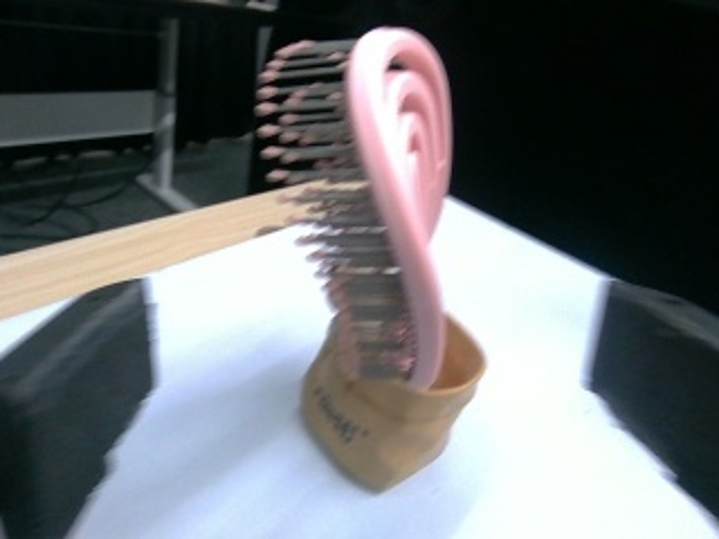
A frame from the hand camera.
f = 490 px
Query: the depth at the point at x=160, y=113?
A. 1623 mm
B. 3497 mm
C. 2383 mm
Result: A
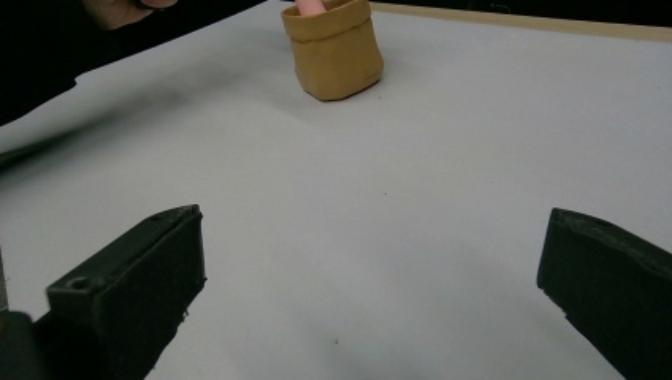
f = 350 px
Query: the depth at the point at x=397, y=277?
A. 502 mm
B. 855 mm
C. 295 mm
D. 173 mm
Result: D
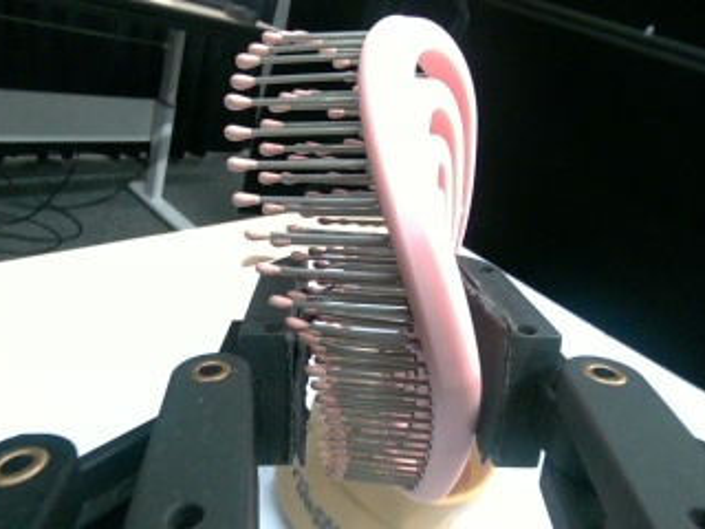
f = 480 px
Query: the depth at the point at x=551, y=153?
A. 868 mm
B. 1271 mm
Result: B
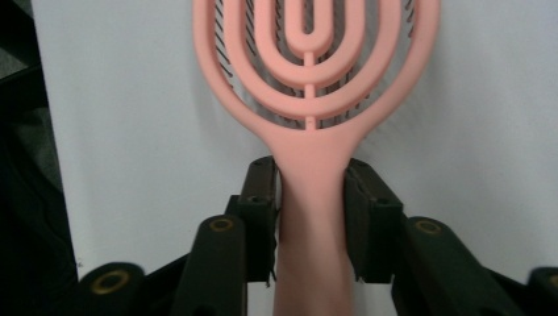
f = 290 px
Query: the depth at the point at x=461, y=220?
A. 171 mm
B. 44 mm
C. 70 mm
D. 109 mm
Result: D
